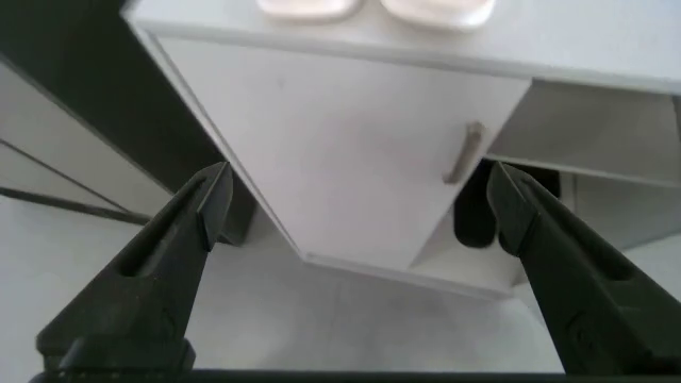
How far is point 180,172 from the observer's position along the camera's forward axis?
27.94 inches

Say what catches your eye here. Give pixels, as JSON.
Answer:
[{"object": "door", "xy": [351, 161]}]

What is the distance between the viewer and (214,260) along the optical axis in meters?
0.977

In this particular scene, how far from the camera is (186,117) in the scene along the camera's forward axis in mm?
695

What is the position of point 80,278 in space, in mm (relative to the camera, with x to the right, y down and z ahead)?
(-743, 251, 989)

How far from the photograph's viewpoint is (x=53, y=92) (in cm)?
43.9

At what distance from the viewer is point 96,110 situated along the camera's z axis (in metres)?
0.500

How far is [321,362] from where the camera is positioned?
854 millimetres

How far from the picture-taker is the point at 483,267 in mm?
782

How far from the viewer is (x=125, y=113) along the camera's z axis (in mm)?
550

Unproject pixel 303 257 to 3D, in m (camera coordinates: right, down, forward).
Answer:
(-0.098, 0.186, 0.965)
